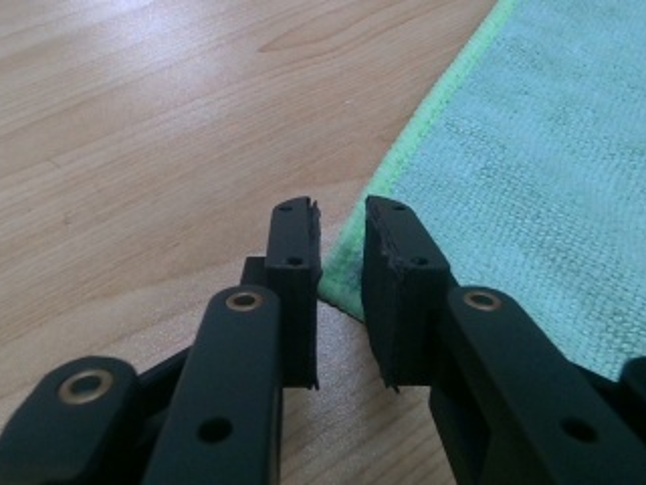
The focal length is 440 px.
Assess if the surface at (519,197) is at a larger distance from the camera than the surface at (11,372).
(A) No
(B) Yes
(B)
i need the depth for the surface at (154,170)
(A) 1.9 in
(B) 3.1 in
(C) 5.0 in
(C)
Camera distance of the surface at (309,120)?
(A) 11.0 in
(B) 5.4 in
(B)
